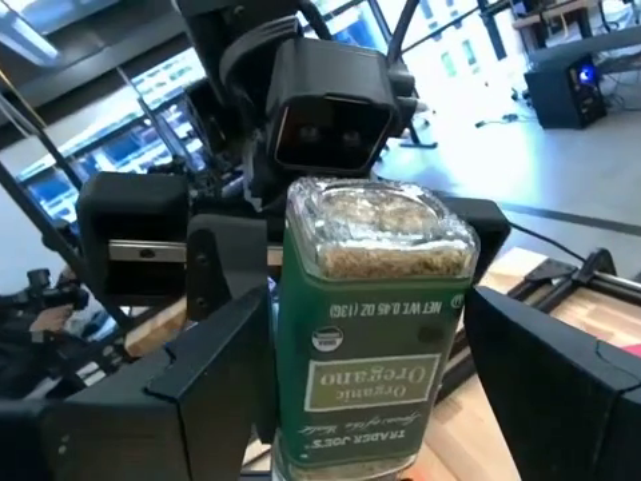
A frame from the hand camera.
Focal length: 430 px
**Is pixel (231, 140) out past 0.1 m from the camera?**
yes

